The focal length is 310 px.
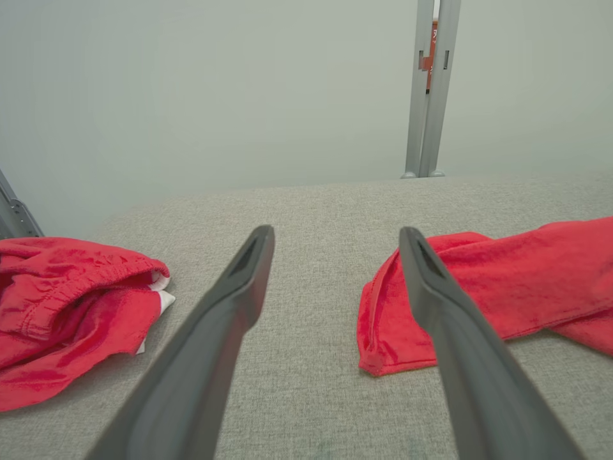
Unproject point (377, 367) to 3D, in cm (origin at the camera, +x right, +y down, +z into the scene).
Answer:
(4.5, 8.5, 19.3)

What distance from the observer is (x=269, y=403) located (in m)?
0.190

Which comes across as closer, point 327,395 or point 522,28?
point 327,395

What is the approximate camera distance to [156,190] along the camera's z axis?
771 millimetres

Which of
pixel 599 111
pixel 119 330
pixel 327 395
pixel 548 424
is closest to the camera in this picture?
pixel 548 424

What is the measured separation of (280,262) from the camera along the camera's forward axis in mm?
290

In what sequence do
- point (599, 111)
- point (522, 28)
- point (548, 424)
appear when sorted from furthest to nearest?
point (599, 111) > point (522, 28) > point (548, 424)

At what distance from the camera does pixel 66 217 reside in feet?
2.701

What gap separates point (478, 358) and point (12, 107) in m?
0.938

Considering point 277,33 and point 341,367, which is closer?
point 341,367

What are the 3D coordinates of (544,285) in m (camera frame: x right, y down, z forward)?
(0.149, 0.035, 0.185)

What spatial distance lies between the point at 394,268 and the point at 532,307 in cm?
9.1

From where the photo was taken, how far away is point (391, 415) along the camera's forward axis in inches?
6.93

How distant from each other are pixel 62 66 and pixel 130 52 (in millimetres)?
147

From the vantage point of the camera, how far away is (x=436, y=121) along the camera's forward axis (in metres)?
0.656

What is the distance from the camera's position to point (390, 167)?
71.7cm

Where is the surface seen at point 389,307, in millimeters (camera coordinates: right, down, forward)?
(59, 55, 219)

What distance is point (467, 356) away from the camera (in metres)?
0.063

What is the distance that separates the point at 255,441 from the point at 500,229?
278 mm

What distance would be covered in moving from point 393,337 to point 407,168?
0.589 m

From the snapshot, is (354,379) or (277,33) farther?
(277,33)

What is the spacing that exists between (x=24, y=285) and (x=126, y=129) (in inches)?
22.57

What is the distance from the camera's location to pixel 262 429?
18.0 cm
